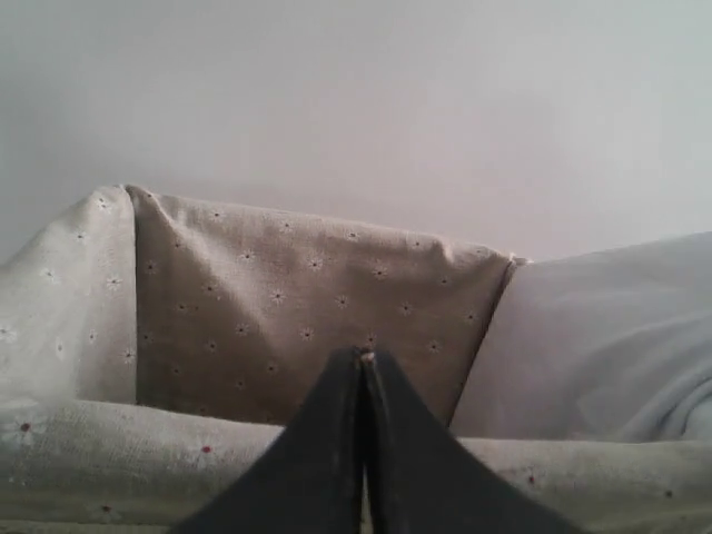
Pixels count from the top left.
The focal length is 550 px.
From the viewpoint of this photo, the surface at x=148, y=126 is 465 millimetres away.
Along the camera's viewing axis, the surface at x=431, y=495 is 65 millimetres out.
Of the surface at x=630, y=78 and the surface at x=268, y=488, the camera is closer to the surface at x=268, y=488.
